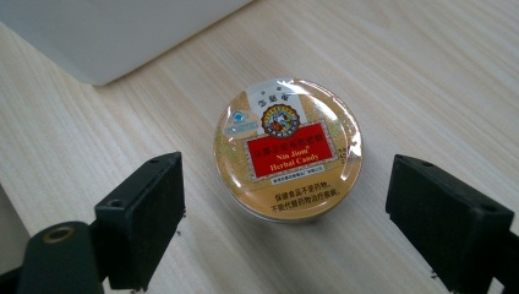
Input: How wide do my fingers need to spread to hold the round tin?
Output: 6.9 cm.
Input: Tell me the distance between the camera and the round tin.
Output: 12.6 cm.
